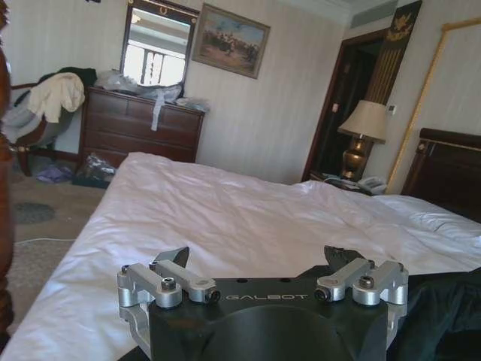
The camera sees the garment at [62, 90] at a depth of 252 centimetres.
For the framed painting at [231, 41] versus the table lamp at [364, 124], the deeper object is the framed painting.
The true width of the framed painting at [231, 41] is 80 centimetres.
